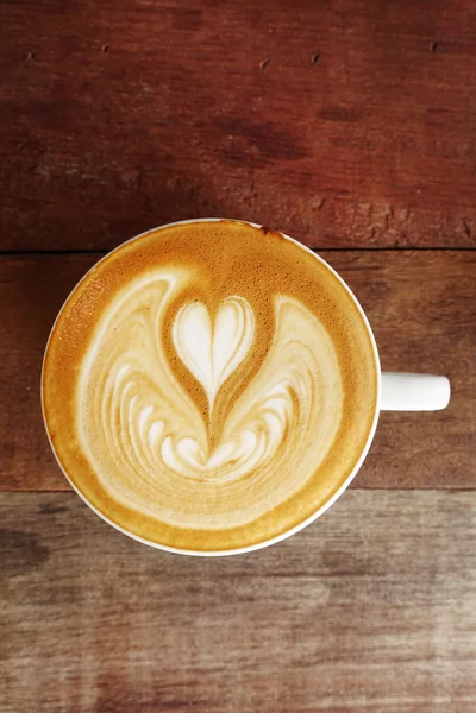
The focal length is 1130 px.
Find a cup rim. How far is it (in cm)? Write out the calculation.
Location: (295, 527)
Edges: (190, 220), (252, 550)
Span in the image = √((252 − 190)² + (550 − 220)²) = 336 px
Physical span ≈ 10.0 cm
Depth = focal length × physical span ÷ span in the image = 1130 × 10.0 ÷ 336 = 33.6 cm
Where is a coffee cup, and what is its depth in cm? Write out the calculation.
Location: (217, 386)
Edges: (42, 393), (445, 379)
Span in the image = √((445 − 42)² + (393 − 379)²) = 403 px
Physical span ≈ 12.1 cm
Depth = focal length × physical span ÷ span in the image = 1130 × 12.1 ÷ 403 = 33.9 cm
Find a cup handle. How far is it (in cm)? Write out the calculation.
Location: (414, 392)
Edges: (382, 391), (450, 392)
Span in the image = √((450 − 382)² + (392 − 391)²) = 68 px
Physical span ≈ 2.1 cm
Depth = focal length × physical span ÷ span in the image = 1130 × 2.1 ÷ 68 = 34.9 cm
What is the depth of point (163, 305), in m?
0.338
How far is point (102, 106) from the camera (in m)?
0.384
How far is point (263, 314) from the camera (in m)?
0.336
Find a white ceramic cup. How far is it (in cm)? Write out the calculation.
Location: (388, 399)
Edges: (70, 481), (445, 378)
Span in the image = √((445 − 70)² + (481 − 378)²) = 389 px
Physical span ≈ 11.8 cm
Depth = focal length × physical span ÷ span in the image = 1130 × 11.8 ÷ 389 = 34.3 cm
